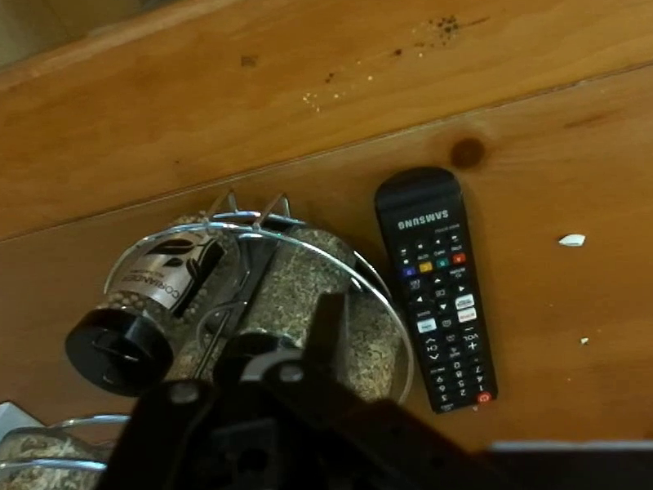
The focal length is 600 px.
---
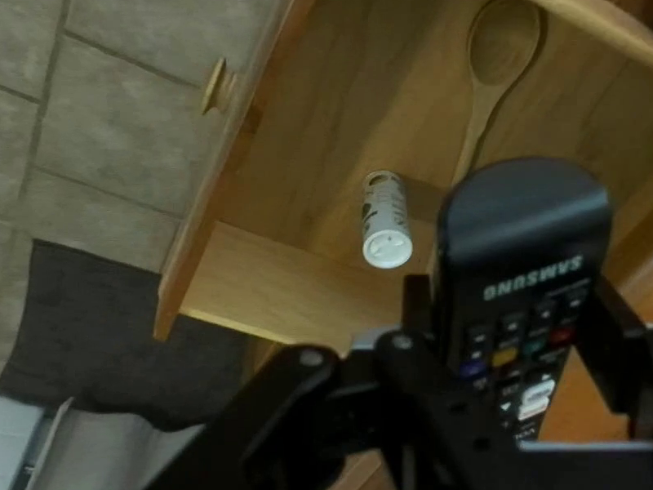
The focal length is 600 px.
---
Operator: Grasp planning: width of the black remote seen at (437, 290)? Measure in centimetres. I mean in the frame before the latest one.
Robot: Around 4 cm.
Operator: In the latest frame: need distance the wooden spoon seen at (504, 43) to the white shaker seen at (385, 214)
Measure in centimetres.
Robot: Around 17 cm.
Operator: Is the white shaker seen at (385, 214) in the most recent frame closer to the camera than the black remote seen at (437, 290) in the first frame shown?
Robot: No.
